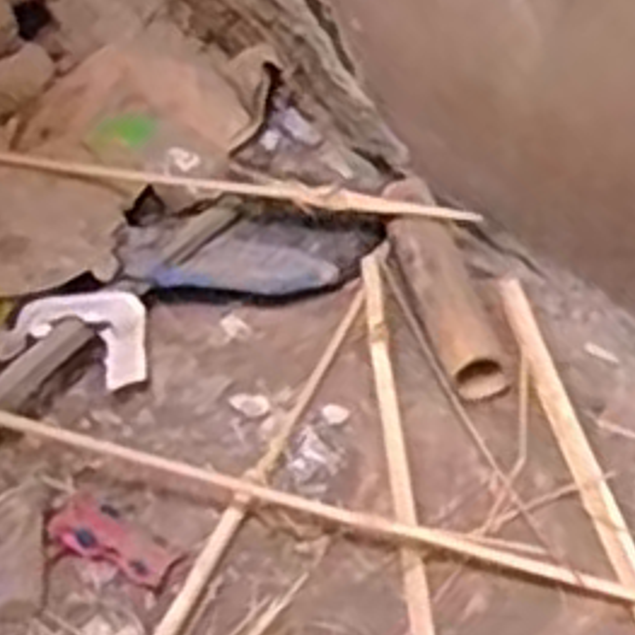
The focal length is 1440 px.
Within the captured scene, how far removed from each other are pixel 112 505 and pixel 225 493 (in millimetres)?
97

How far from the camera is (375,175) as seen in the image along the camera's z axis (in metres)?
1.459

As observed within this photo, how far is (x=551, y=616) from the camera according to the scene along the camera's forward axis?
1128 mm

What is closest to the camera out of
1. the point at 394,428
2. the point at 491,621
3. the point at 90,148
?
the point at 491,621

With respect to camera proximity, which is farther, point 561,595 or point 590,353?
point 590,353

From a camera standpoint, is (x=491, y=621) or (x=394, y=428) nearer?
(x=491, y=621)

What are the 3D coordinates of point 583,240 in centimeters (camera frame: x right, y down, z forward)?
(23.8, -6.9, 128.5)

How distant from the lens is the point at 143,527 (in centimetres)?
120.6

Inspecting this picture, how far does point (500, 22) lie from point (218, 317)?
1.275 feet

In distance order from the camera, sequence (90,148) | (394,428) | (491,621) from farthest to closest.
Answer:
1. (90,148)
2. (394,428)
3. (491,621)

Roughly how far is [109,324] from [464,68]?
0.391 metres

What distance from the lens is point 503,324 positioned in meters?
1.301

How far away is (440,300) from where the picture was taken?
1.327m

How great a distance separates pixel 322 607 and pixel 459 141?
46.5 cm

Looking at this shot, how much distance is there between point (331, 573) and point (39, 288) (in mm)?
404

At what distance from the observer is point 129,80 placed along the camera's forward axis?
1618mm

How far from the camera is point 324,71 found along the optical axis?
1.438 metres

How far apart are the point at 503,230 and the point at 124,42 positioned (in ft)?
1.810

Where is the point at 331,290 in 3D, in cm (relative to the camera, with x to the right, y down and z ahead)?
(1.4, -2.5, 136.9)

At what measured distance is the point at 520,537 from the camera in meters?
1.188

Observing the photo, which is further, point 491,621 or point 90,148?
point 90,148

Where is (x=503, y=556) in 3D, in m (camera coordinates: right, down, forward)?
(0.151, 0.194, 1.168)

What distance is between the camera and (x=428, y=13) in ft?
4.126
